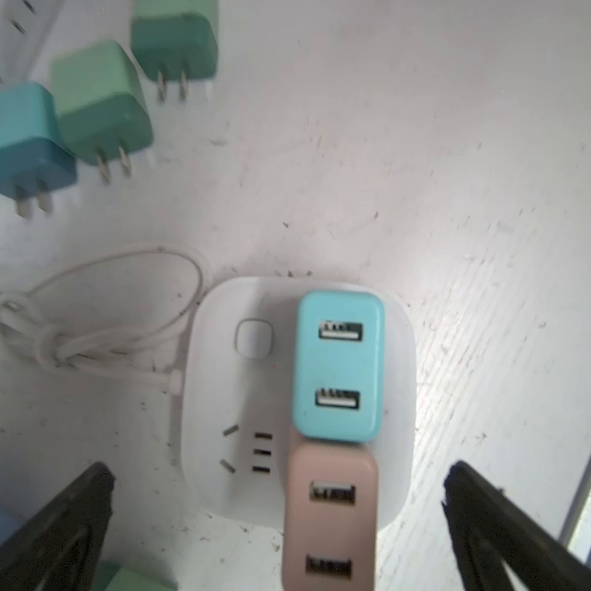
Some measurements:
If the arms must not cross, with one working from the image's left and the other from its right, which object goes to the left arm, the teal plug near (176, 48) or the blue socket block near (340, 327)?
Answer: The teal plug.
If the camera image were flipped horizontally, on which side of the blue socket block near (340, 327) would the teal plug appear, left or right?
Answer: Right.
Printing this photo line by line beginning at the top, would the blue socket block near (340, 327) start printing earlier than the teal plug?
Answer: No.
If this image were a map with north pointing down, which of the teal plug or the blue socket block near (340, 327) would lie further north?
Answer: The blue socket block.
